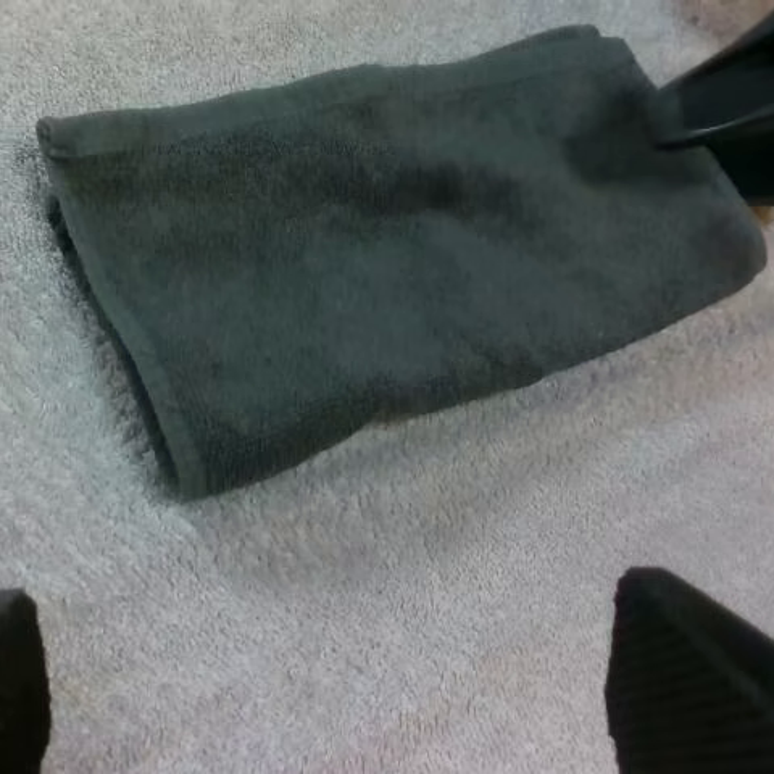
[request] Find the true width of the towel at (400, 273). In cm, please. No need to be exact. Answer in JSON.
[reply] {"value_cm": 14}
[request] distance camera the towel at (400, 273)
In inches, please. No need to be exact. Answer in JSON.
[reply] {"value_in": 15}
